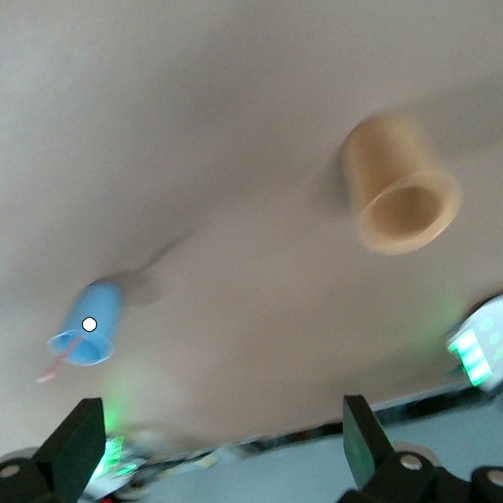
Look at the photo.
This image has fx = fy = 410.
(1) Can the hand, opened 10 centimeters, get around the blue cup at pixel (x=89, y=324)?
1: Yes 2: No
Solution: 1: Yes
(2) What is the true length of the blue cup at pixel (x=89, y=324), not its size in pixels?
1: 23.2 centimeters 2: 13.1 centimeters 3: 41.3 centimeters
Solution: 2: 13.1 centimeters
